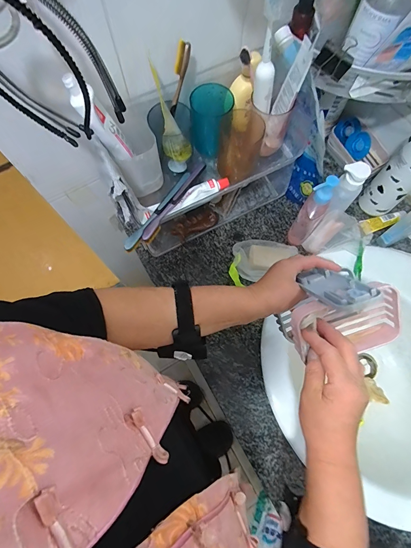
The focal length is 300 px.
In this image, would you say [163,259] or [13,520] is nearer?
[13,520]

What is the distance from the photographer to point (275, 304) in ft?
1.282

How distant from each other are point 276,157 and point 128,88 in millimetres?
279

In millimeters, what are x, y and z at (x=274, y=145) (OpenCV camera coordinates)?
(123, -230, 535)

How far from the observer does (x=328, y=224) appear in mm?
573

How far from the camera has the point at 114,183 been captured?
1.308 ft

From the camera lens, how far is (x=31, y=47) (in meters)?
0.336

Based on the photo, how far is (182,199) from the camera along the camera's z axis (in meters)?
0.507

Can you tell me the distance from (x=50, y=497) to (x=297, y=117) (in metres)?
0.583

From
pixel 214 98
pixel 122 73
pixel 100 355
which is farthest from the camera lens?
pixel 214 98

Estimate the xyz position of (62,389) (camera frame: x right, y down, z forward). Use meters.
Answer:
(-0.093, 0.075, 0.194)

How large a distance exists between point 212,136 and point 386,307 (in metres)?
0.400

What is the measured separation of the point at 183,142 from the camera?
0.487 meters

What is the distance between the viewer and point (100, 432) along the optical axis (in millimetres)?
186

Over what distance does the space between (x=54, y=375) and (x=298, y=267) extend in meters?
0.322

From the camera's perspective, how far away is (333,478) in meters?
0.282

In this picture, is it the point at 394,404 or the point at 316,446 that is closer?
the point at 316,446

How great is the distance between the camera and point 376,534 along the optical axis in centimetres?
47.7

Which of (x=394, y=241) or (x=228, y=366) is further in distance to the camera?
(x=394, y=241)

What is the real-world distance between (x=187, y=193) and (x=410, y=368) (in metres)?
0.588

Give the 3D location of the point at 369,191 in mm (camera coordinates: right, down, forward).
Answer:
(342, -171, 621)

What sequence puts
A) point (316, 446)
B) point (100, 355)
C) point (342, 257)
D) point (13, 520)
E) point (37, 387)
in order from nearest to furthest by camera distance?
point (13, 520) < point (37, 387) < point (100, 355) < point (316, 446) < point (342, 257)

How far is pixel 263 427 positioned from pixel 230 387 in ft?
0.286
